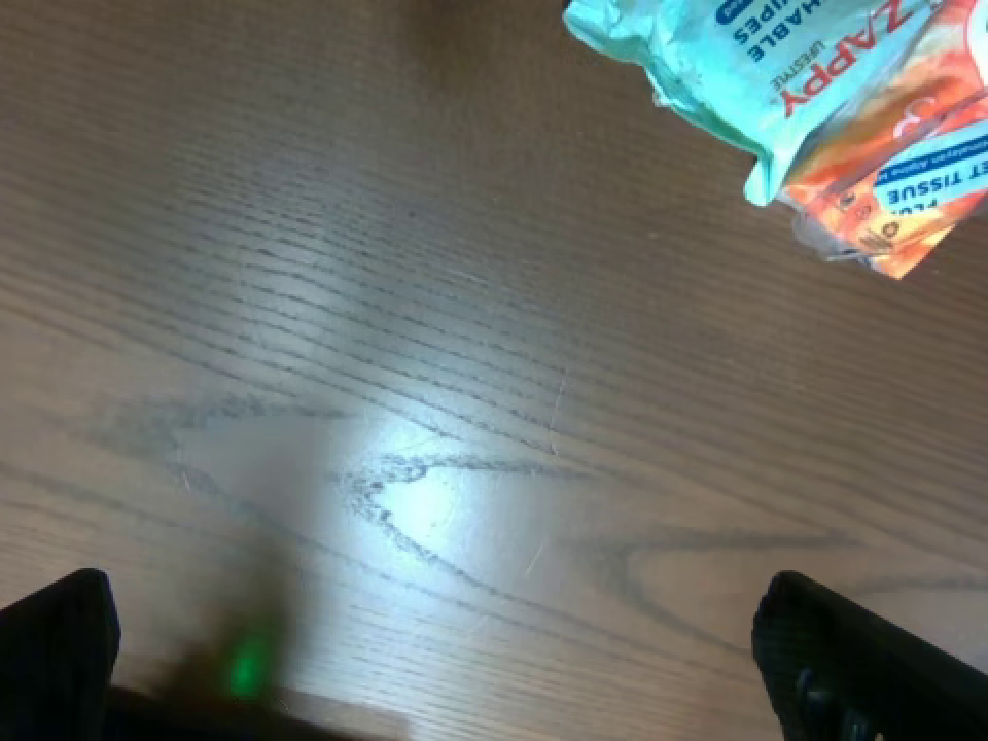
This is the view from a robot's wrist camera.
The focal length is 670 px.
Would the teal packet located at (x=760, y=64) remain out ahead of the end effector after it moves 8 cm forward? (yes/no)
Yes.
The orange packet located at (x=937, y=140) is on the left or the right of the end effector?
right
Up or down relative to the camera picture to get the arm pointing at the teal packet located at (x=760, y=64)?
up
In the approach direction, what's the distance between the fingertips and the orange packet located at (x=937, y=140) in cm? Digits only.
12.4
Which way to the teal packet located at (x=760, y=64) from the tool tip, left or right?
right
in gripper frame, up/down to the orange packet located at (x=937, y=140) in cm? Digits only. Positive means down.
-4.9
